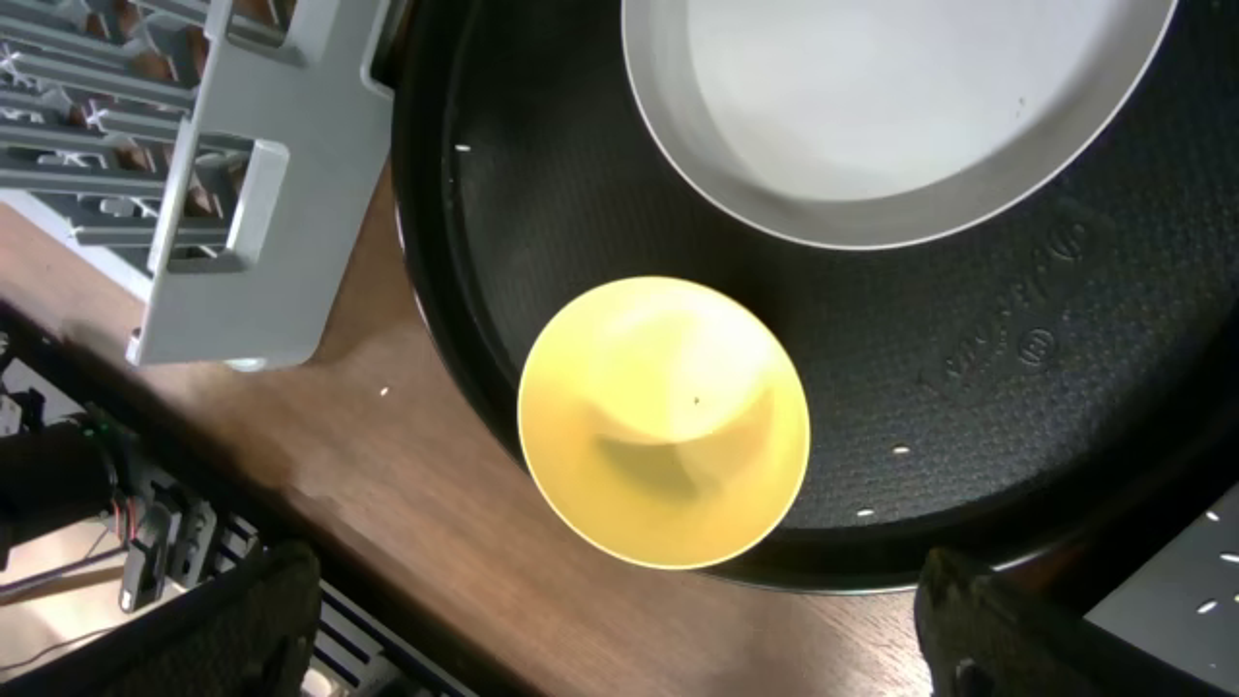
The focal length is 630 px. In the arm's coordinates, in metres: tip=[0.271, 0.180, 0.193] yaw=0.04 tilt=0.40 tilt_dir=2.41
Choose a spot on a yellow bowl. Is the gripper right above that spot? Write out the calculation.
Yellow bowl: at (661, 403)
Where the gripper would land: (744, 361)
Error right in the picture: about -0.038 m
Error up in the picture: about -0.024 m
Picture right, in the arm's axes = (cos(yaw), sin(yaw)) = (cos(0.04), sin(0.04)) = (0.999, 0.040)
Picture up, in the arm's axes = (-sin(yaw), cos(yaw)) = (-0.040, 0.999)
Move = error right * picture right + error up * picture up = -0.038 * (0.999, 0.040) + (-0.024) * (-0.040, 0.999) = (-0.037, -0.025) m
New position = tip + move = (0.271, 0.180) + (-0.037, -0.025) = (0.234, 0.155) m
Length of the move = sqrt((-0.037)^2 + (-0.025)^2) = 0.045 m
Lined up (within 0.02 m)? 0.045 >= 0.02, so no
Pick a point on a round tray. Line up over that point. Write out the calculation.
Round tray: at (999, 351)
Where the gripper would land: (744, 361)
Error right in the picture: about 0.100 m
Error up in the picture: about 0.008 m
Picture right, in the arm's axes = (cos(yaw), sin(yaw)) = (cos(0.04), sin(0.04)) = (0.999, 0.040)
Picture up, in the arm's axes = (-sin(yaw), cos(yaw)) = (-0.040, 0.999)
Move = error right * picture right + error up * picture up = 0.100 * (0.999, 0.040) + 0.008 * (-0.040, 0.999) = (0.100, 0.012) m
New position = tip + move = (0.271, 0.180) + (0.100, 0.012) = (0.371, 0.192) m
Length of the move = sqrt(0.100^2 + 0.012^2) = 0.101 m
Already lined up (within 0.02 m)? 0.101 >= 0.02, so no
